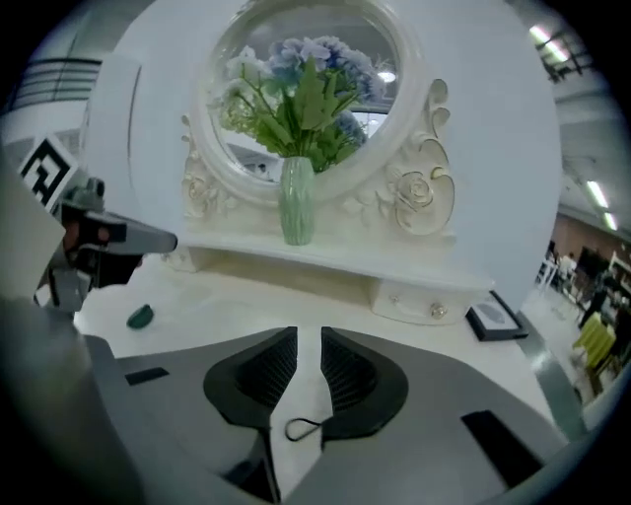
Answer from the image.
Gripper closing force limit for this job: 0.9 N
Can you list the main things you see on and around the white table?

Mirror, vase, flowers, drawer, black-framed item, small dark green object

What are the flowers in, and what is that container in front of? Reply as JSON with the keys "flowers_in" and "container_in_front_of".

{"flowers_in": "vase", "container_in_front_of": "mirror"}

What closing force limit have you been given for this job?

0.9 N

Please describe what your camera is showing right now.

Your gripper is facing a white dressing table with an ornate oval mirror, in front of which stands a pale green vase of flowers, with a large room in the background.

Need depth of the vase at (297, 212) from the camera. (Unit: centimetres) Round it.

around 20 cm

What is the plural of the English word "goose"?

Geese

